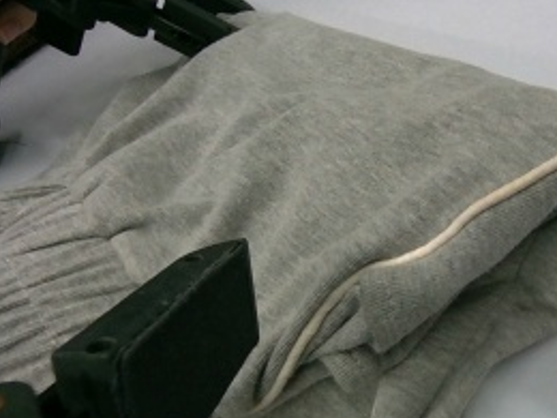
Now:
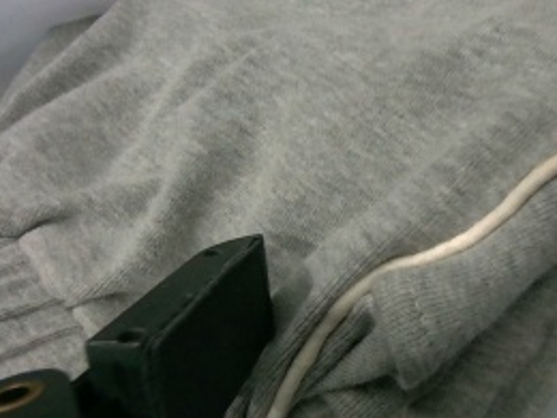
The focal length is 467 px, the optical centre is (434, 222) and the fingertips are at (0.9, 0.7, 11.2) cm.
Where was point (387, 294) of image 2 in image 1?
[369, 284]
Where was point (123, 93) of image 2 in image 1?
[187, 135]
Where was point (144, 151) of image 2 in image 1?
[201, 180]
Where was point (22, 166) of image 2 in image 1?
[116, 187]
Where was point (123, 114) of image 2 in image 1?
[186, 151]
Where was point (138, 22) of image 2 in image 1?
[200, 80]
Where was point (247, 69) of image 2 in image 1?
[283, 125]
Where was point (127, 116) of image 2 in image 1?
[189, 153]
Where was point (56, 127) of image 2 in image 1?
[140, 160]
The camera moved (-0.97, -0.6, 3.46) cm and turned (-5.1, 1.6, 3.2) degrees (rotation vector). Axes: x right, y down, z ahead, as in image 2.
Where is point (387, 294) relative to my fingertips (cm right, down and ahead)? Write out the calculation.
Match in image 1: (369, 284)
Lens distortion: small
Corrected for the turn = (369, 284) rotated by (5.1, -1.6, -3.2) degrees = (359, 246)
Parallax in y = 246 − 294 = -48 px
Pixels from centre = 246 − 222 = 24 px
Depth = (focal length × move down − pixels from centre × move ahead) / parallax = (467 × (-0.6) − 24 × 3.46) / (-48) = (-280.2 − 83.04) / (-48) = -363.24 / (-48) = 7.6 cm
Right of the camera = (x − centre x) × depth / focal length = (387 − 434) × 7.6 / 467 = -0.8 cm
Down from the camera = (y − centre y) × depth / focal length = (294 − 222) × 7.6 / 467 = 1.2 cm
Offset = (right, down, depth) − fingertips = (-0.8, 1.2, 7.6) − (0.9, 0.7, 11.2) = (-1.7, 0.5, -3.6) cm
Between the fingers? maybe
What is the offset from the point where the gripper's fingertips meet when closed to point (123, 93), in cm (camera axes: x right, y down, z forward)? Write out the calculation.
Match in image 1: (187, 135)
Lens distortion: small
Corrected for the turn = (187, 135) rotated by (5.1, -1.6, -3.2) degrees = (159, 104)
Parallax in x = 159 − 123 = 36 px
Pixels from centre = 159 − 434 = -275 px
Depth = (focal length × move right − pixels from centre × move ahead) / parallax = (467 × (-0.97) − (-275) × 3.46) / 36 = (-452.99 − (-951.5)) / 36 = 498.51 / 36 = 13.8 cm
Right of the camera ≈ -9.3 cm
Down from the camera ≈ -3.9 cm
Offset = (right, down, depth) − fingertips = (-9.3, -3.9, 13.8) − (0.9, 0.7, 11.2) = (-10.2, -4.6, 2.6) cm
Between the fingers? no
